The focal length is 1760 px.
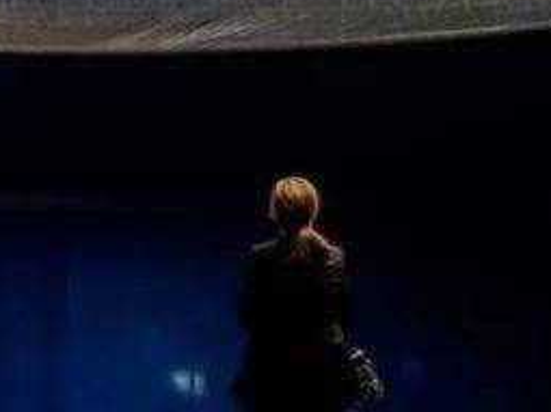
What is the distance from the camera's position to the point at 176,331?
14686 millimetres

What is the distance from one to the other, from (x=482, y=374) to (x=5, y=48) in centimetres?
556

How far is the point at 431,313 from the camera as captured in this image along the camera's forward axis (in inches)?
583

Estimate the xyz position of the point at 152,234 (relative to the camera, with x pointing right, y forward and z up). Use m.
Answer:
(-1.03, 14.75, -0.23)

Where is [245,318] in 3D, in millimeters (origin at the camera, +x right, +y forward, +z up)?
(-113, 6578, -418)

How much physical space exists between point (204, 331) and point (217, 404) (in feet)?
2.01

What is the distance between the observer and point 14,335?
14719 mm

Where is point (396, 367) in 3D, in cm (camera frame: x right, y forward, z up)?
(101, 1473, -135)

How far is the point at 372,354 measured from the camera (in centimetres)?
1471

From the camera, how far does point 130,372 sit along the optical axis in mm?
14692

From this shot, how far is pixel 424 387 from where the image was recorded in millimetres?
14754

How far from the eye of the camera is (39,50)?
11.1 m

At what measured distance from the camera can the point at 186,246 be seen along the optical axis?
14739mm

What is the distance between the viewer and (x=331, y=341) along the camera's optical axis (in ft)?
21.4
